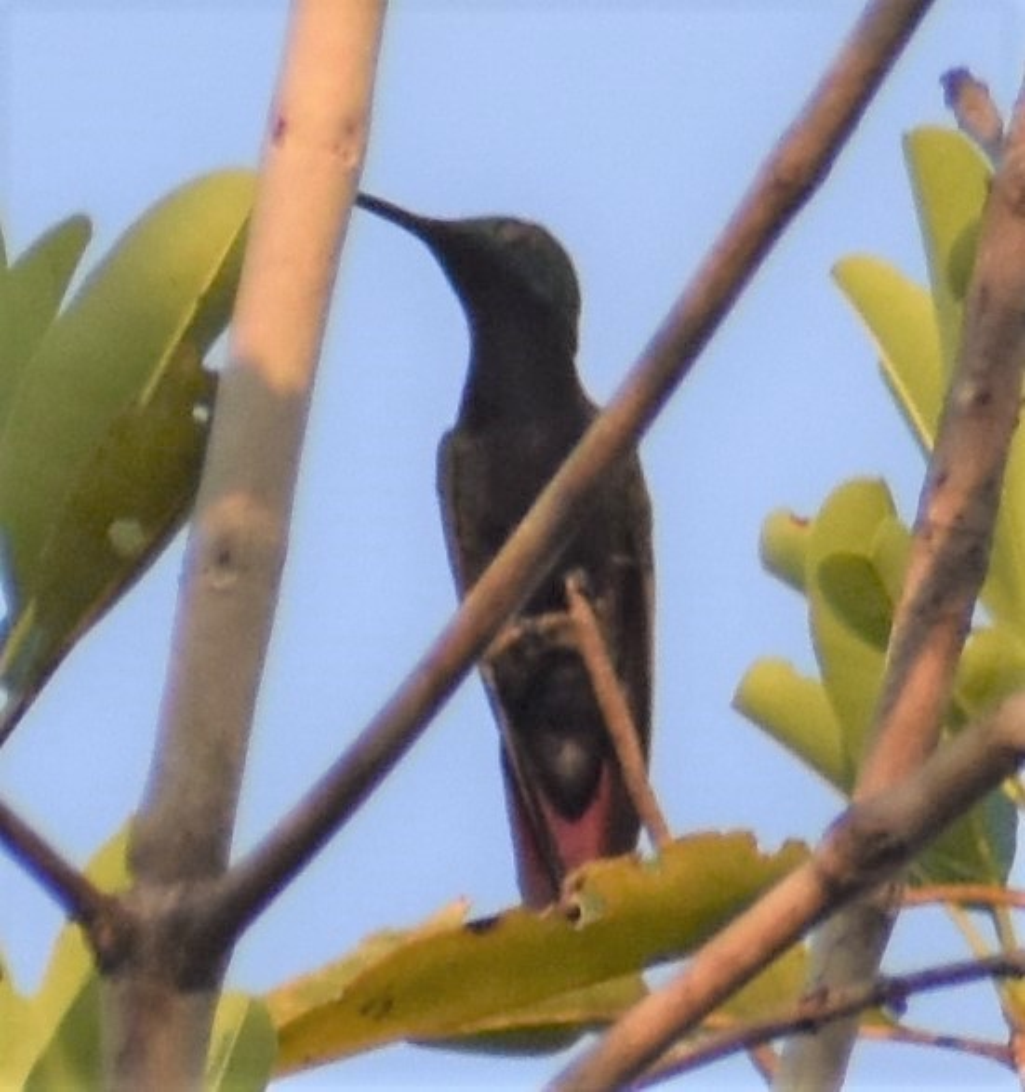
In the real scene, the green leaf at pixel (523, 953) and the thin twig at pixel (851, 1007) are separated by 56 millimeters, point to point.
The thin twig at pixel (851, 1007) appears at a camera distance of 475 millimeters.
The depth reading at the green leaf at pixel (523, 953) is 514 millimeters.
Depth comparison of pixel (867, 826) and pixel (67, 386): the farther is pixel (67, 386).
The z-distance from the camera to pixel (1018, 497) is 586 millimeters.
